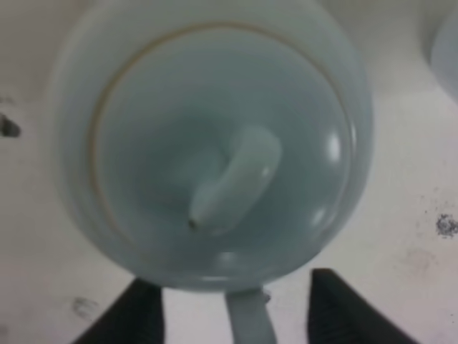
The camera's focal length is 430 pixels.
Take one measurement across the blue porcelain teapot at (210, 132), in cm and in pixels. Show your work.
Real span ≈ 11.6 cm
Endpoints: (68, 46), (349, 216)
Span in the image = √((349 − 68)² + (216 − 46)²) = 328 px
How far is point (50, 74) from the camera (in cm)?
13.7
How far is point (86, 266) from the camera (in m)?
0.161
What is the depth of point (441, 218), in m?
0.175
